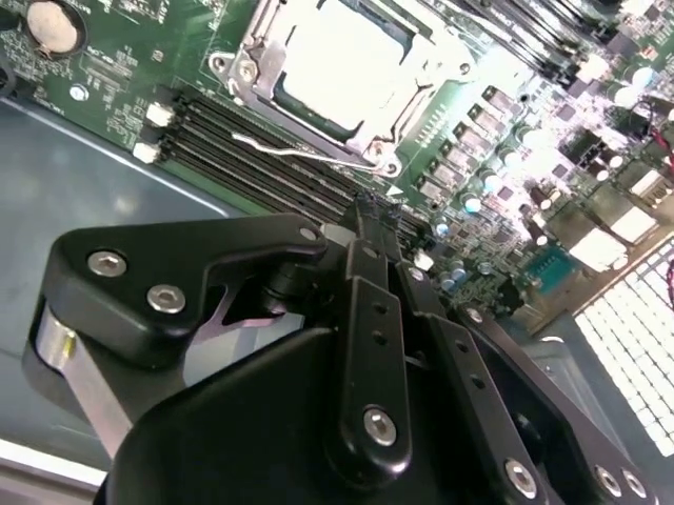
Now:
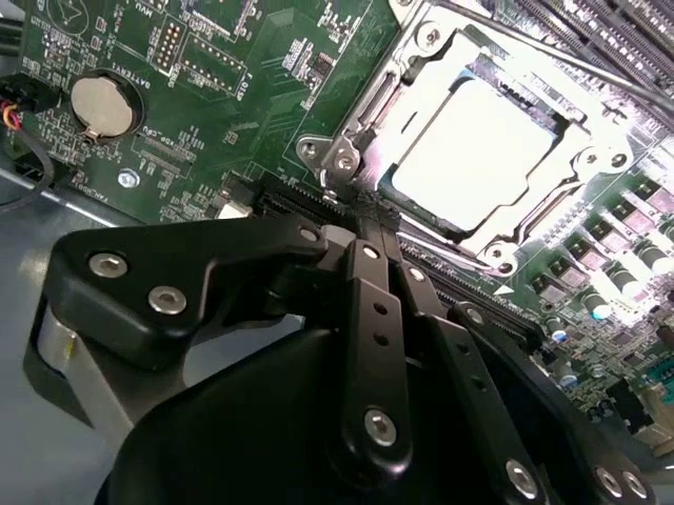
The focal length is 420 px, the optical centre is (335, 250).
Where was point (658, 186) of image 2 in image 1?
[496, 90]
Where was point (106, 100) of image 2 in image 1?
[55, 21]
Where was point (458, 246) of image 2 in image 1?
[347, 147]
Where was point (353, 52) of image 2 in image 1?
out of view
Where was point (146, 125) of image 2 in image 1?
[90, 45]
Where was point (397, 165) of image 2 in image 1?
[286, 73]
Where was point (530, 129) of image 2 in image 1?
[384, 40]
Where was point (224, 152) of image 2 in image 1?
[153, 68]
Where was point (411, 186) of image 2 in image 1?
[299, 91]
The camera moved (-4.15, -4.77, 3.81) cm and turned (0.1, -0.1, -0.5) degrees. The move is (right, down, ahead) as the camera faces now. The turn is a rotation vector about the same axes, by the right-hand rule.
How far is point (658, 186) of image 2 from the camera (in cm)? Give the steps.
Match in image 1: (496, 90)
Lens distortion: small
Without the rotation = (496, 90) rotated by (-0.1, 0.1, 0.5) degrees = (498, 92)
Shift in x = 498 - 658 = -160 px
Pixels from centre = 498 - 335 = 163 px
Depth = (focal length · move right - pixels from centre · move ahead) / shift = (420 · (-4.15) - 163 · 3.81) / (-160) = (-1743 - 621.03) / (-160) = -2364.03 / (-160) = 14.8 cm
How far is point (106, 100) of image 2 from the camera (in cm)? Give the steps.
Match in image 1: (55, 21)
Lens distortion: small
Without the rotation = (55, 21) rotated by (-0.1, 0.1, 0.5) degrees = (58, 20)
Shift in y = 20 - 100 = -80 px
Pixels from centre = 20 - 250 = -230 px
Depth = (focal length · move down - pixels from centre · move ahead) / shift = (420 · (-4.77) - (-230) · 3.81) / (-80) = (-2003.4 - (-876.3)) / (-80) = -1127.1 / (-80) = 14.1 cm
